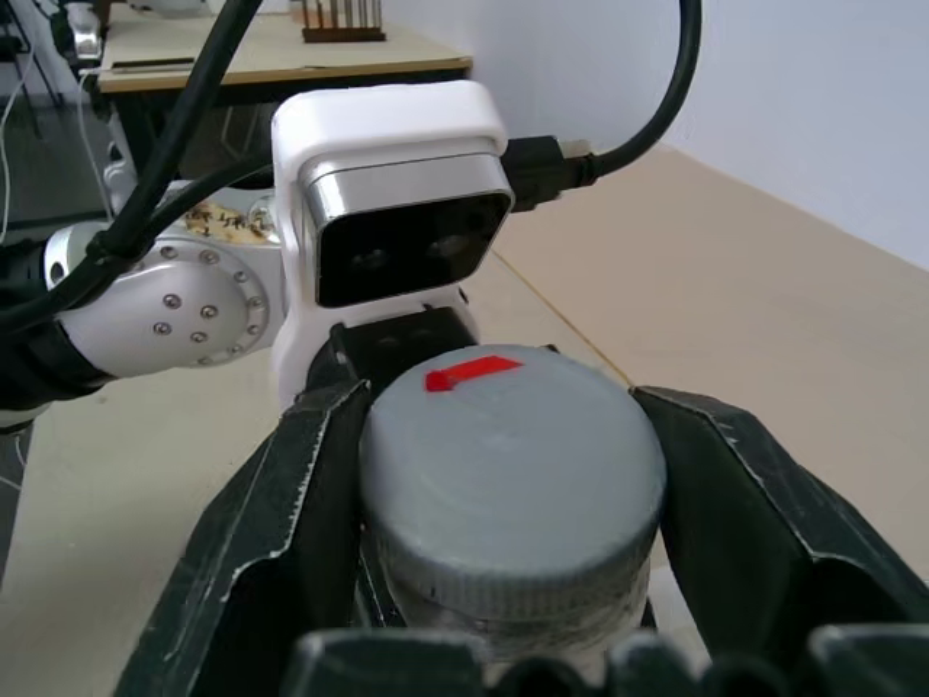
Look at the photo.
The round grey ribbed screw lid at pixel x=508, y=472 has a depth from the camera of 8.2 cm.
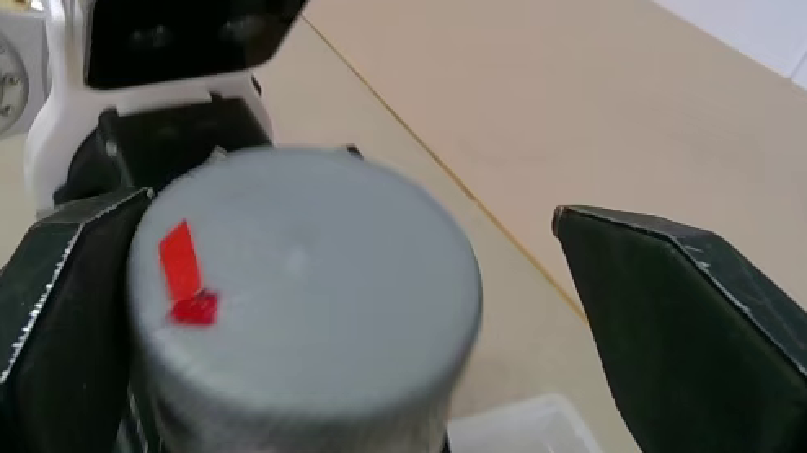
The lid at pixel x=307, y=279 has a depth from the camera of 8.0 cm.
